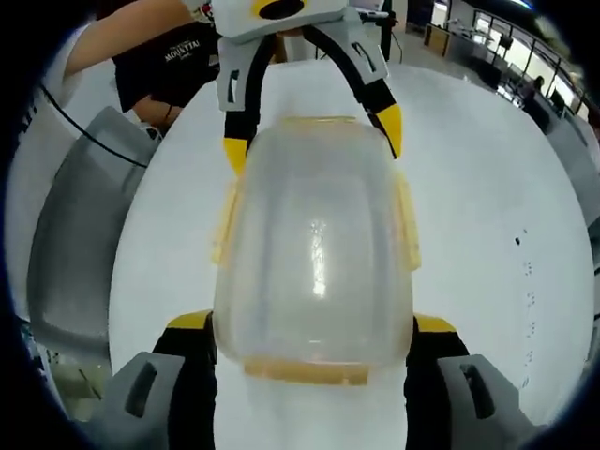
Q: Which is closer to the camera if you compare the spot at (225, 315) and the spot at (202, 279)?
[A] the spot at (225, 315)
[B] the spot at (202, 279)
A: A
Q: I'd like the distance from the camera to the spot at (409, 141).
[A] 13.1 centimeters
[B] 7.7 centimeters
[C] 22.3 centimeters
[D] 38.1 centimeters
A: C
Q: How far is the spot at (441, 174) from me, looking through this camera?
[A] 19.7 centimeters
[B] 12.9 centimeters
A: A
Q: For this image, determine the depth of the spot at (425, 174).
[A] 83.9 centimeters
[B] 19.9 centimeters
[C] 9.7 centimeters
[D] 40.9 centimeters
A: B
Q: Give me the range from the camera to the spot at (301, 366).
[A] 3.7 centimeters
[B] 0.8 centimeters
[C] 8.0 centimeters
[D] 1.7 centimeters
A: C
